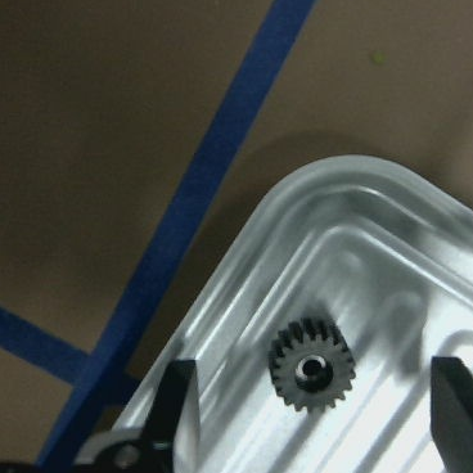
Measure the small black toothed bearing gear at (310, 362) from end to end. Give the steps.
Real size ≈ 2.4 cm
Opposite edges: (298, 321), (324, 409)
Size in pixels = √((324 − 298)² + (409 − 321)²) = 92 px
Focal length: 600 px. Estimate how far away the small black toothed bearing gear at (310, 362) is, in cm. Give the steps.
Depth = focal length × real size / size in pixels = 600 × 2.4 / 92 = 15.7 cm
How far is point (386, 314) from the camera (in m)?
0.170
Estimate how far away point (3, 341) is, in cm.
17.1
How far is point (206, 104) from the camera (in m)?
0.167
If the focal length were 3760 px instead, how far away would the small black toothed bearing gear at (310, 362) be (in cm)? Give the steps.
Depth = focal length × real size / size in pixels = 3760 × 2.4 / 92 = 98.1 cm
